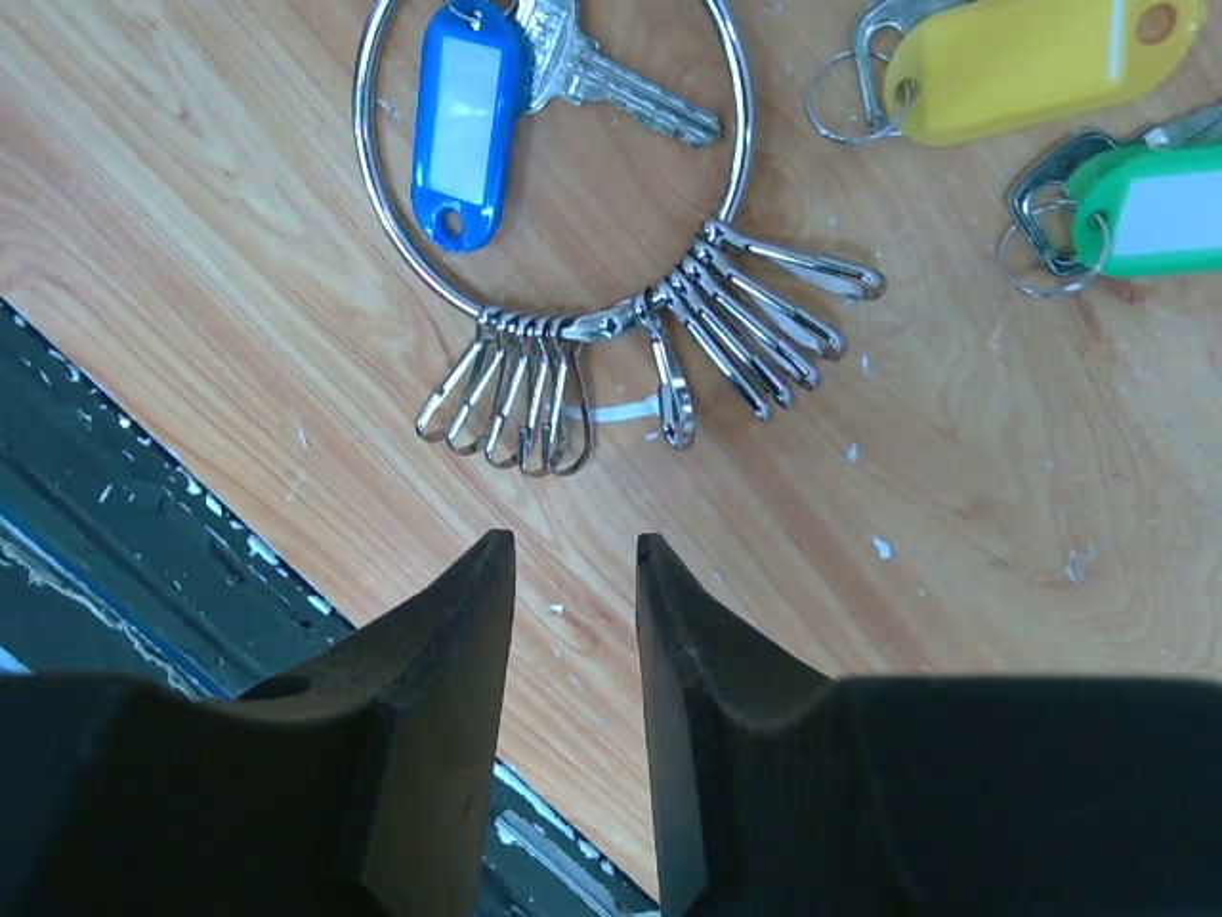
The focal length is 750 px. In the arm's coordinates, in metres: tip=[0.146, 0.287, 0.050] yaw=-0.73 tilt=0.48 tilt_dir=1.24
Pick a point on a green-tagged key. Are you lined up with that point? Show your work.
Green-tagged key: pixel (1156, 201)
Going straight down, the gripper lands at: (609, 471)
Offset right in the picture ≈ 0.099 m
Offset up in the picture ≈ 0.067 m
Picture right, in the arm's axes = (cos(yaw), sin(yaw)) = (cos(-0.73), sin(-0.73)) = (0.745, -0.667)
Picture up, in the arm's axes = (-sin(yaw), cos(yaw)) = (0.667, 0.745)
Move = offset right × picture right + offset up × picture up = 0.099 × (0.745, -0.667) + 0.067 × (0.667, 0.745) = (0.118, -0.016) m
Goal = tip + move = (0.146, 0.287) + (0.118, -0.016) = (0.264, 0.271) m
Distance to move = √(0.118² + (-0.016)²) = 0.119 m
Lined up (within 0.02 m)? 0.119 ≥ 0.02, so no
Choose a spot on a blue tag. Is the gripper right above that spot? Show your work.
Blue tag: pixel (468, 106)
Going straight down, the gripper lands at: (609, 471)
Offset right in the picture ≈ -0.027 m
Offset up in the picture ≈ 0.082 m
Picture right, in the arm's axes = (cos(yaw), sin(yaw)) = (cos(-0.73), sin(-0.73)) = (0.745, -0.667)
Picture up, in the arm's axes = (-sin(yaw), cos(yaw)) = (0.667, 0.745)
Move = offset right × picture right + offset up × picture up = -0.027 × (0.745, -0.667) + 0.082 × (0.667, 0.745) = (0.035, 0.079) m
Goal = tip + move = (0.146, 0.287) + (0.035, 0.079) = (0.181, 0.366) m
Distance to move = √(0.035² + 0.079²) = 0.086 m
Lined up (within 0.02 m)? 0.086 ≥ 0.02, so no
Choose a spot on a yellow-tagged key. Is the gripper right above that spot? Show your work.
Yellow-tagged key: pixel (986, 67)
Going straight down, the gripper lands at: (609, 471)
Offset right in the picture ≈ 0.067 m
Offset up in the picture ≈ 0.088 m
Picture right, in the arm's axes = (cos(yaw), sin(yaw)) = (cos(-0.73), sin(-0.73)) = (0.745, -0.667)
Picture up, in the arm's axes = (-sin(yaw), cos(yaw)) = (0.667, 0.745)
Move = offset right × picture right + offset up × picture up = 0.067 × (0.745, -0.667) + 0.088 × (0.667, 0.745) = (0.109, 0.021) m
Goal = tip + move = (0.146, 0.287) + (0.109, 0.021) = (0.255, 0.308) m
Distance to move = √(0.109² + 0.021²) = 0.111 m
Lined up (within 0.02 m)? 0.111 ≥ 0.02, so no
